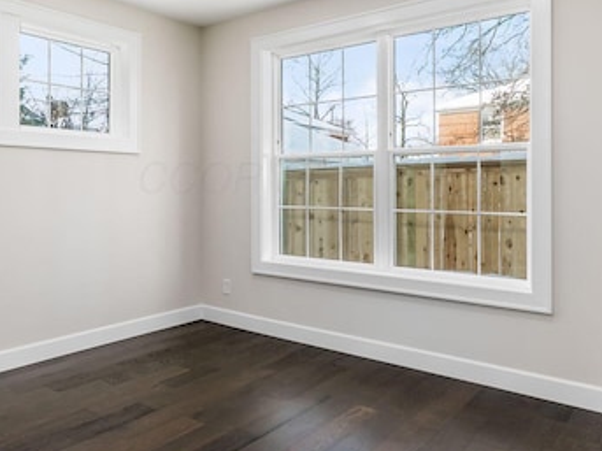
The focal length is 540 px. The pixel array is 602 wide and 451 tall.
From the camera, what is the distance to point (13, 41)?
10.8 feet

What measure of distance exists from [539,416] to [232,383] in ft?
5.54

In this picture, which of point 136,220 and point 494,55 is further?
point 136,220

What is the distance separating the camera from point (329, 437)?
8.89 feet

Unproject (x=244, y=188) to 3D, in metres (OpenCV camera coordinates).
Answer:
(-0.49, -0.32, 4.51)

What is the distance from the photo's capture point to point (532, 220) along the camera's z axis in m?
3.26

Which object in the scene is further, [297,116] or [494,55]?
[297,116]

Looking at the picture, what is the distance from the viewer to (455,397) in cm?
327

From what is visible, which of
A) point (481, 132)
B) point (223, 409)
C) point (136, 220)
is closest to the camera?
point (223, 409)

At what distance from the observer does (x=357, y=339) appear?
13.0 feet

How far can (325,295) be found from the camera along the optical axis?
13.5 ft

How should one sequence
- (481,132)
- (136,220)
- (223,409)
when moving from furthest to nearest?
(136,220) → (481,132) → (223,409)

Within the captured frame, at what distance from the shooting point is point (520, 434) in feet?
9.28

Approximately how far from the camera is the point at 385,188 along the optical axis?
3.86 metres

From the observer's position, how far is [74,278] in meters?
3.82

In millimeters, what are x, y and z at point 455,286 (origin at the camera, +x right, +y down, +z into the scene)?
(950, 370, 3527)

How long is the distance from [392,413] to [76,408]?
171 cm

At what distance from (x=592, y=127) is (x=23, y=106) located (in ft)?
11.5

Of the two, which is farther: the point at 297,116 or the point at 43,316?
the point at 297,116

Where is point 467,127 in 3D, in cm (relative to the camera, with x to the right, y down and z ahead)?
(107, -65, 355)

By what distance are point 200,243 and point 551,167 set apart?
9.49 feet

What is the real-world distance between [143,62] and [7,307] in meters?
2.13

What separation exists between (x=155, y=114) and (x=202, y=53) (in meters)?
0.81
